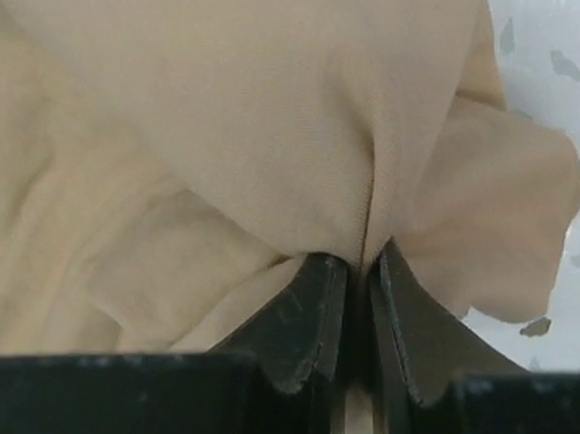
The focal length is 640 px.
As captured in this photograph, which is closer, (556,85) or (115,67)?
(115,67)

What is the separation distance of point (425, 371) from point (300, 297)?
3.4cm

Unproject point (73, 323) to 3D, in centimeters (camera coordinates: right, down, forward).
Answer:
(-9.5, 4.7, 29.9)

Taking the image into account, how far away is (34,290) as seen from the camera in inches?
12.38

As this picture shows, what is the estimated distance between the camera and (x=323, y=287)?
108 mm

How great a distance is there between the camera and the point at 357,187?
0.140 m

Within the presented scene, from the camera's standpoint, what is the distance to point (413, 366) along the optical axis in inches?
2.91

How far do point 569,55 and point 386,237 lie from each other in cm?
18.3

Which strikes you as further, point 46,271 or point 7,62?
point 46,271

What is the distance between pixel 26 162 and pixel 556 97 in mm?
241

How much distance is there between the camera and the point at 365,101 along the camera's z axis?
150 mm

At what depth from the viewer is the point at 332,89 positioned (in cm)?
15.5

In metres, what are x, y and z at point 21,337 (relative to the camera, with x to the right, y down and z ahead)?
(-0.125, 0.056, 0.320)

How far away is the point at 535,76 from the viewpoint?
10.60 inches

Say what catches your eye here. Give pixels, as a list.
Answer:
- tan t-shirt [224, 81]

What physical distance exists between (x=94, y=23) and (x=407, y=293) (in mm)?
149

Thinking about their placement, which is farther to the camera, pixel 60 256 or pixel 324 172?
pixel 60 256

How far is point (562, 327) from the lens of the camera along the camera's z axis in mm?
297
